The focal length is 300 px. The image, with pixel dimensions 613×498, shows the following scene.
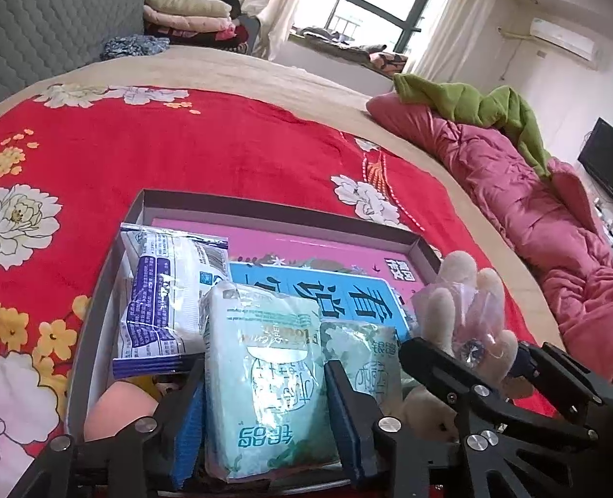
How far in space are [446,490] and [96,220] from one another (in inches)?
11.04

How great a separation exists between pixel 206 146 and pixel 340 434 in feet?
1.19

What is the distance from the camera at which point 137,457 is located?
5.1 cm

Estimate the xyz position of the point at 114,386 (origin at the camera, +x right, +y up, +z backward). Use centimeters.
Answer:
(-7.6, -5.3, -9.3)

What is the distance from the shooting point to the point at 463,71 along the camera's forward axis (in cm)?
247.6

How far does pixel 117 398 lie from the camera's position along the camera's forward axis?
88mm

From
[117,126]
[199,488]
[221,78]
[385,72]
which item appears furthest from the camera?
[385,72]

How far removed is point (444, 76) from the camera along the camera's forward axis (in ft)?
8.19

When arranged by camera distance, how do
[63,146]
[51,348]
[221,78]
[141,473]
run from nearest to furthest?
[141,473] → [51,348] → [63,146] → [221,78]

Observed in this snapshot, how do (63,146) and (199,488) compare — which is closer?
(199,488)

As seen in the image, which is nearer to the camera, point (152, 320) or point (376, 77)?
point (152, 320)

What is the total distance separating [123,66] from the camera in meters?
0.64

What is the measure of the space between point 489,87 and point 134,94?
3.59 m

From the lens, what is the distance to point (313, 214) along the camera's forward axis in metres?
0.29

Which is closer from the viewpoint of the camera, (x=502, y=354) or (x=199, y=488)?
(x=199, y=488)

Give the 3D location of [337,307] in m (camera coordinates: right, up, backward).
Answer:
(0.026, -0.047, -0.239)

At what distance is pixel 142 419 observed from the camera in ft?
0.22

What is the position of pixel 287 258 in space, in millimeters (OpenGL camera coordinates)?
(-17, -8, -266)

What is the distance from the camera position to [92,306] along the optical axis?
0.427 ft

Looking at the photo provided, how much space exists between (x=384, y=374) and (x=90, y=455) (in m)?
0.13

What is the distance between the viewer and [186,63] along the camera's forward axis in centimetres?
82.9

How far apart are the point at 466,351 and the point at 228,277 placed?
144mm

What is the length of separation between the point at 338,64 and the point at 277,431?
2.99 meters
